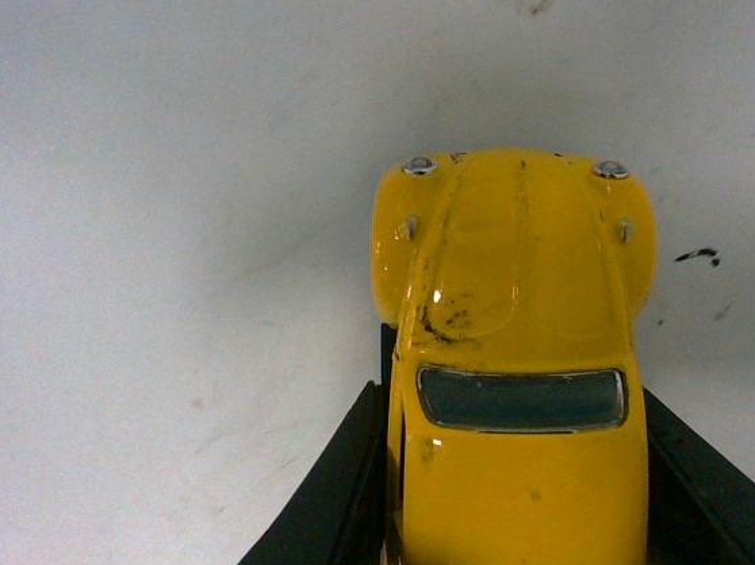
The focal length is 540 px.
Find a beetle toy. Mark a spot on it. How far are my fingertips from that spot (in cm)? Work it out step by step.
Where the fingertips would meet: pixel (475, 393), depth ≈ 10.0 cm
Beetle toy: pixel (514, 348), depth ≈ 7.7 cm
Forward = object depth − fingertip depth = 7.7 − 10.0 = -2.3 cm
Right of the fingertips ≈ 0.4 cm
Down from the fingertips ≈ -1.2 cm
Straight-line distance = √(forward² + right² + down²) = √((-2.3)² + 0.4² + (-1.2)²) = 2.6 cm
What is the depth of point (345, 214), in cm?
10.5
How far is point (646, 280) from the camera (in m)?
0.086
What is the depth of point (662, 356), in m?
0.114
